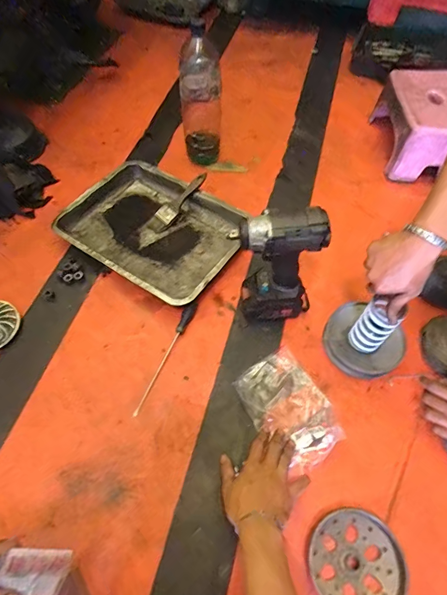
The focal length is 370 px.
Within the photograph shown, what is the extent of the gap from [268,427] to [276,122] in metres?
0.992

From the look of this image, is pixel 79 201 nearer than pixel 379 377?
No

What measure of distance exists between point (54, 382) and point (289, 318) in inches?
18.26

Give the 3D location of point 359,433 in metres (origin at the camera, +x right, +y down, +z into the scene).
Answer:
(0.236, 0.238, 0.637)

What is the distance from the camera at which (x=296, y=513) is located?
573mm

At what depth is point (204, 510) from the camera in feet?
1.853

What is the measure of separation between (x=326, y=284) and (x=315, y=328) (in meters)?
0.111

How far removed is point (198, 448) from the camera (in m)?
0.612

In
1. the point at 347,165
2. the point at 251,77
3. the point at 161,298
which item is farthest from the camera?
the point at 251,77

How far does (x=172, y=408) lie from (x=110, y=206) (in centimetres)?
53.1

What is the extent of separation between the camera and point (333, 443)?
59.2 cm

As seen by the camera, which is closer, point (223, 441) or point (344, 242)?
point (223, 441)

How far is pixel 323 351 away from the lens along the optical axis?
0.709 metres

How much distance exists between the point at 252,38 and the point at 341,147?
0.659 metres

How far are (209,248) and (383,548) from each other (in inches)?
24.68

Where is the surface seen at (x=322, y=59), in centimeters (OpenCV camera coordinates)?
(36.5, -88.1, 135.1)

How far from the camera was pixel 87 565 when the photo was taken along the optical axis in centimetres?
52.4

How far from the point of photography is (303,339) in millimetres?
720

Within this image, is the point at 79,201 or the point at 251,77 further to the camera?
the point at 251,77

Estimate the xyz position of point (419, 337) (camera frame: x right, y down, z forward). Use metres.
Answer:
(0.378, 0.078, 0.708)

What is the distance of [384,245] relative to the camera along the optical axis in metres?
0.542

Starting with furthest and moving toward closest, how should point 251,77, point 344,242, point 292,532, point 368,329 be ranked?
point 251,77 → point 344,242 → point 368,329 → point 292,532

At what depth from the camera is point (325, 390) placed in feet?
2.207
